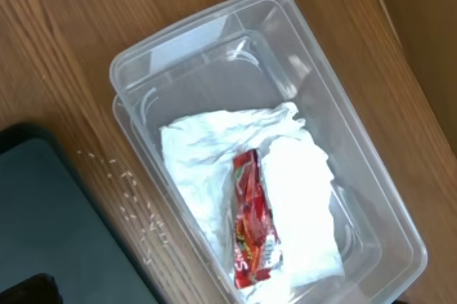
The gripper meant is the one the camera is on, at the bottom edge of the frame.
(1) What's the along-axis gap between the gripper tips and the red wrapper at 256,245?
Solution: 25.8 centimeters or so.
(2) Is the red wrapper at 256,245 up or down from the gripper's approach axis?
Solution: Go down.
